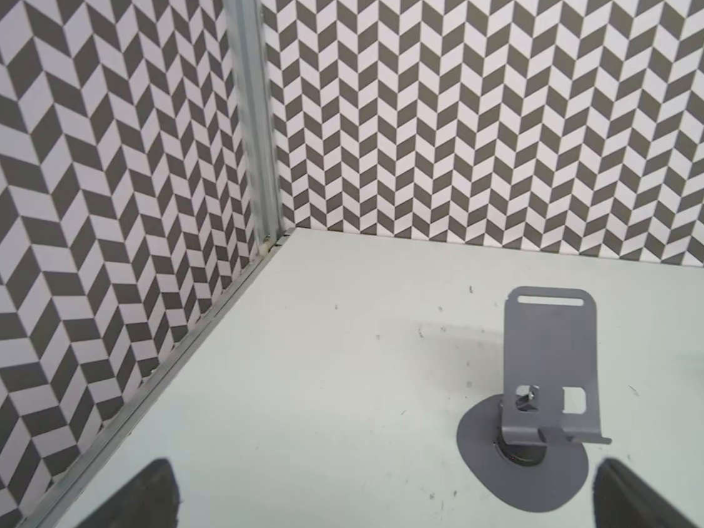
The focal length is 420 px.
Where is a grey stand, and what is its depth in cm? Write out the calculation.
Position in the image: (520, 438)
Endpoints: (507, 503), (587, 293)
Span in pixels = sqrt((587 - 507)**2 + (503 - 293)**2) = 225 px
Real span ~ 13.3 cm
Depth = focal length * real span / span in pixels = 420 * 13.3 / 225 = 24.8 cm
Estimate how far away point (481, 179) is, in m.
0.54
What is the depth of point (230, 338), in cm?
38.9
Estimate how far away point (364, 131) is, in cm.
54.4
